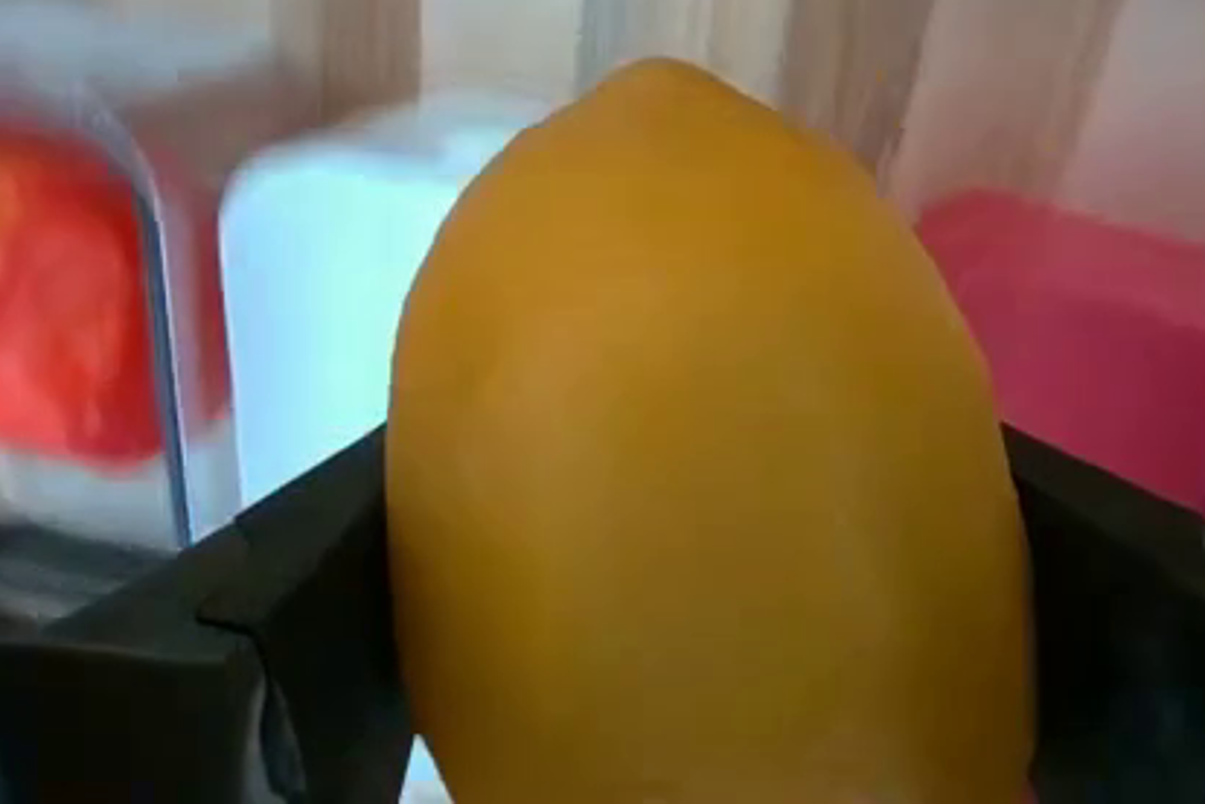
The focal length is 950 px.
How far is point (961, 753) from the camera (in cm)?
7.4
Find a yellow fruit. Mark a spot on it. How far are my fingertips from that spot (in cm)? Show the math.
Where the fingertips would meet: pixel (694, 455), depth ≈ 11.0 cm
Yellow fruit: pixel (708, 531), depth ≈ 7.2 cm
Ahead = object depth - fingertip depth = 7.2 - 11.0 = -3.8 cm
Right of the fingertips ≈ -0.2 cm
Down from the fingertips ≈ -0.1 cm
Straight-line distance = √(ahead² + right² + down²) = √((-3.8)² + (-0.2)² + (-0.1)²) = 3.8 cm
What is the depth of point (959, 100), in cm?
24.0
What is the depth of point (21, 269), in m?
0.195
